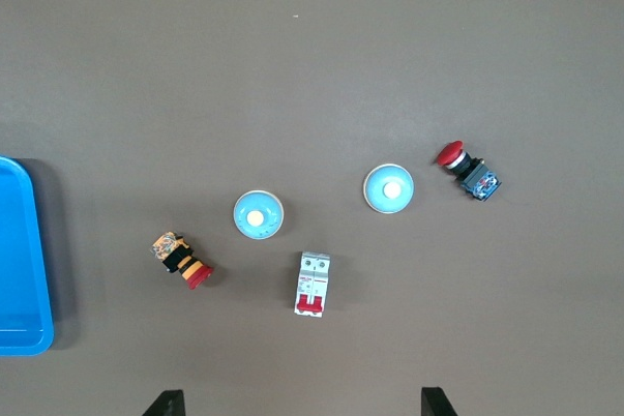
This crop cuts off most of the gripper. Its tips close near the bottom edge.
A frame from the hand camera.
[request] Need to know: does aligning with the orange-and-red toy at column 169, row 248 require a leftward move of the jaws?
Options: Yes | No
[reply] Yes
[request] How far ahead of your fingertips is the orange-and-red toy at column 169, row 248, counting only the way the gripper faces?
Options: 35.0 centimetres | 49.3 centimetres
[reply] 35.0 centimetres
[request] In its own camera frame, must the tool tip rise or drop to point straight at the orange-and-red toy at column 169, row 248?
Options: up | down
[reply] up
